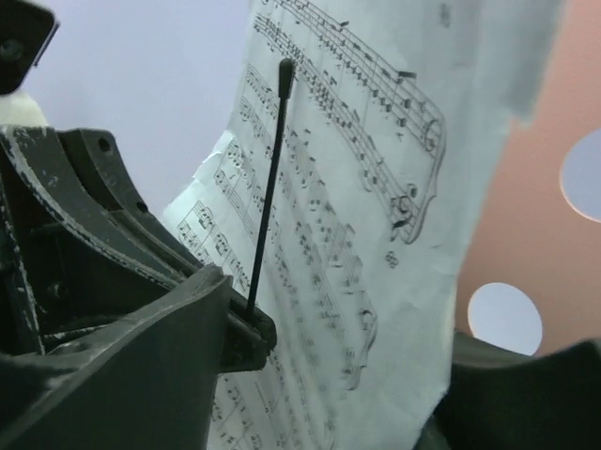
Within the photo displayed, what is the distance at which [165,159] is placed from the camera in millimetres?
607

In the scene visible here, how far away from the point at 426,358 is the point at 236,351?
0.290 feet

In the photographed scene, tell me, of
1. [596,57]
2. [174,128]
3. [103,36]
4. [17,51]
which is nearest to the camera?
[596,57]

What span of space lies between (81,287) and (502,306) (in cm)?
13.9

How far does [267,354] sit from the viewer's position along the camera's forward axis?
0.148 meters

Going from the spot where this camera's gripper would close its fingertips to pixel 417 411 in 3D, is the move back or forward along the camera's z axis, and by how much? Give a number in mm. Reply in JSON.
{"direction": "back", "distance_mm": 74}

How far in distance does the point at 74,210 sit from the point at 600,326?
0.155 m

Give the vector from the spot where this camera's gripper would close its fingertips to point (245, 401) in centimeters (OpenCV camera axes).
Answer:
(-1.4, 5.1, 0.8)

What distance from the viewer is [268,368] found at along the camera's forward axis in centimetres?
15.2

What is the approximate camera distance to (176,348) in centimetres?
9.7

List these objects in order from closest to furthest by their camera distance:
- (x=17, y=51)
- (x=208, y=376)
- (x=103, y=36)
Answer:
1. (x=208, y=376)
2. (x=17, y=51)
3. (x=103, y=36)

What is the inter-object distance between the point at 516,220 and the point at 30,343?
159 mm

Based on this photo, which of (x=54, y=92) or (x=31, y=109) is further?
(x=54, y=92)

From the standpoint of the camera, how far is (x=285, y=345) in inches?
5.58

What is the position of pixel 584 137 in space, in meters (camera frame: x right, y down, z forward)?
(0.061, -0.019, 0.088)

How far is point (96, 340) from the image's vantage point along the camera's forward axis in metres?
0.078

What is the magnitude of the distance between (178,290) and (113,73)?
1.589 feet

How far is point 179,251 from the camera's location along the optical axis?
0.166m

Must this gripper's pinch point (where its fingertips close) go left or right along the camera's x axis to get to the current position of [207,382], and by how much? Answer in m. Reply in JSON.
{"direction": "left", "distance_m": 0.023}

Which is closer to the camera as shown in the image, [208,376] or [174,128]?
[208,376]

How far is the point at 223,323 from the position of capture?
14.5 cm

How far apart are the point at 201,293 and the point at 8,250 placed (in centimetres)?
7.2

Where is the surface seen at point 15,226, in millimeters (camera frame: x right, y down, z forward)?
(-96, 0, 134)

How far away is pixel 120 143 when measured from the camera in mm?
554

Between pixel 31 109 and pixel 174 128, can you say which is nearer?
pixel 31 109

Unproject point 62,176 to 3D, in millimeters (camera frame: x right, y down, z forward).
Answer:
(-86, -18, 145)

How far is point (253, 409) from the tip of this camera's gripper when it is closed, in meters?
0.054
